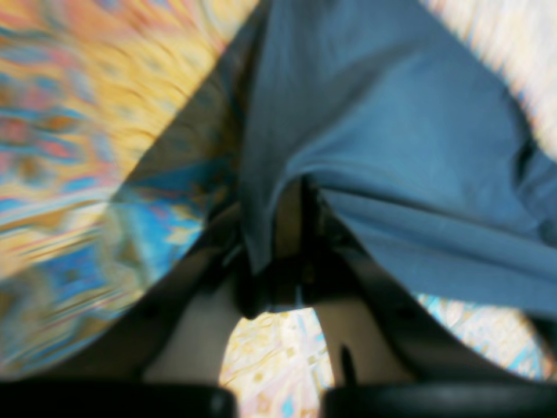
**The point at (192, 357) — depth? Answer in a sentence.**
From where the picture was taken, the point at (192, 357) is about 0.068 m away.

**I'd like the distance from the camera to the point at (486, 189). Answer in a sentence.**
The distance from the camera to the point at (486, 189) is 0.378 m.

**Depth check: which is nearer the camera, the point at (316, 140) or the point at (521, 101)? Answer in a sentence.**
Comparing the point at (316, 140) and the point at (521, 101), the smaller distance from the camera belongs to the point at (316, 140).

**I wonder if the point at (487, 341) is further away from the camera than the point at (288, 395). (yes/no)**
yes

**What distance is the point at (267, 26) from the camera at? Answer in a sentence.**
The estimated depth of the point at (267, 26) from the camera is 0.260 m.

